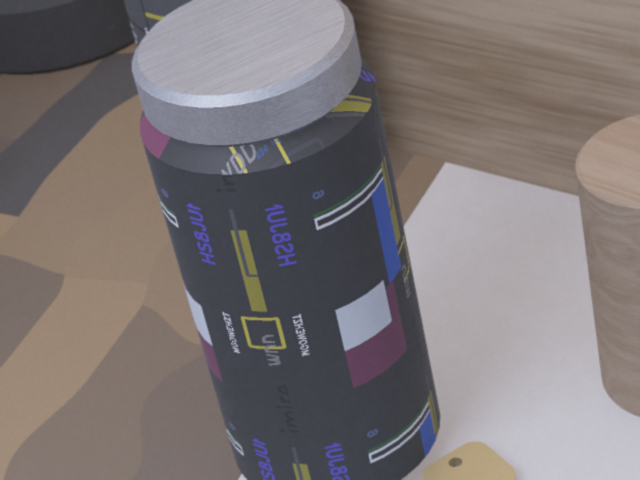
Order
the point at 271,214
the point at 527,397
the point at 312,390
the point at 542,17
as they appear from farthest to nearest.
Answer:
1. the point at 542,17
2. the point at 527,397
3. the point at 312,390
4. the point at 271,214

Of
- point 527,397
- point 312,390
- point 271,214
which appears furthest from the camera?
point 527,397

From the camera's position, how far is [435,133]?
2.116 ft

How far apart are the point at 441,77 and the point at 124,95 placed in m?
0.155

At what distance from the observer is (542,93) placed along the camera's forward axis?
603 mm

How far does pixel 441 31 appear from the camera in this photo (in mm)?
614

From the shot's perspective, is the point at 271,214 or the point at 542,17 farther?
the point at 542,17

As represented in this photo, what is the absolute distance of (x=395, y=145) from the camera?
662 millimetres

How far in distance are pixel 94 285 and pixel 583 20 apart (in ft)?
0.615

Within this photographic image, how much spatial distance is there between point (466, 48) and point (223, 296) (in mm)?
170

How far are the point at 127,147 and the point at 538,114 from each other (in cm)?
16.8

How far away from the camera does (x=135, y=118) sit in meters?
0.712

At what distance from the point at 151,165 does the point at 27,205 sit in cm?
21.6

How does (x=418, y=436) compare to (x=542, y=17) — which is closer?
(x=418, y=436)

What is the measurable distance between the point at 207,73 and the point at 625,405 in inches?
6.52

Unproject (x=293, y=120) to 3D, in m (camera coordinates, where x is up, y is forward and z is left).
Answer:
(0.029, 0.448, 0.006)

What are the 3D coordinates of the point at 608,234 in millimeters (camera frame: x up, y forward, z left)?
(1, 495, -77)

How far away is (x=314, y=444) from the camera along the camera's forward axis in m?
0.505

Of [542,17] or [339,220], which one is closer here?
[339,220]

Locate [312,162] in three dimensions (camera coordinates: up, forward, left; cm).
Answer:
(1.9, 45.3, 0.2)

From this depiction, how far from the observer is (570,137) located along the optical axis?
607 mm

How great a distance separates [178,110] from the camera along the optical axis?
44.8 centimetres

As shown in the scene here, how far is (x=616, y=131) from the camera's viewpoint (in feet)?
1.675
